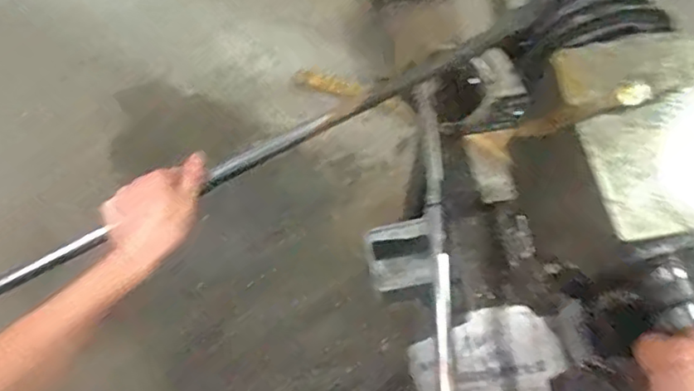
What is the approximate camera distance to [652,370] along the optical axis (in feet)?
1.488

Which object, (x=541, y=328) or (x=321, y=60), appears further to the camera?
(x=321, y=60)

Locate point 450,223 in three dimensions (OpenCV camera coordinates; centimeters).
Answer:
(13.5, 3.7, 80.1)

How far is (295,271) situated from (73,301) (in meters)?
1.020

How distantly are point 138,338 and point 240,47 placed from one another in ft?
2.731

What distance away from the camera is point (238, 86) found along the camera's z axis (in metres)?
1.756

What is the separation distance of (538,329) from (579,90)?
31.5 centimetres

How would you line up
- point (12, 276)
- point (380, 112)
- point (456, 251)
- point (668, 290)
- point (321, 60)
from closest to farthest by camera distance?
point (668, 290) → point (12, 276) → point (456, 251) → point (380, 112) → point (321, 60)

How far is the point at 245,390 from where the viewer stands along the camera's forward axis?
142.5cm

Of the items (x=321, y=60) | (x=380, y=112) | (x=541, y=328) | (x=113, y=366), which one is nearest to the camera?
(x=541, y=328)

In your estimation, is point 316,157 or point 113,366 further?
point 316,157

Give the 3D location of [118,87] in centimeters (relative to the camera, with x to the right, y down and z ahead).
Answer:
(-65.2, -30.7, 172.5)

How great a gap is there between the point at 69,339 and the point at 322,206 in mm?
675

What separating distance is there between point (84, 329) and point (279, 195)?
1.861ft

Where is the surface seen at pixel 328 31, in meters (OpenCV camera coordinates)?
(-0.053, -0.473, 1.760)

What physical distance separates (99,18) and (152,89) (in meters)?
0.232

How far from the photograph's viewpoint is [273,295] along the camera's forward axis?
1.500 meters

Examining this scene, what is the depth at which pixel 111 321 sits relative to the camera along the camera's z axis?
1.448 m

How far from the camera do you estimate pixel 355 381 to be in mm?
1440

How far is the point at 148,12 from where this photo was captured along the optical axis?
5.459ft

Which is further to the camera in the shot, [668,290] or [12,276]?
[12,276]

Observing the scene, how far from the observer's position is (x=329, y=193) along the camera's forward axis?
5.207 ft

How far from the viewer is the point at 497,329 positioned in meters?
0.732
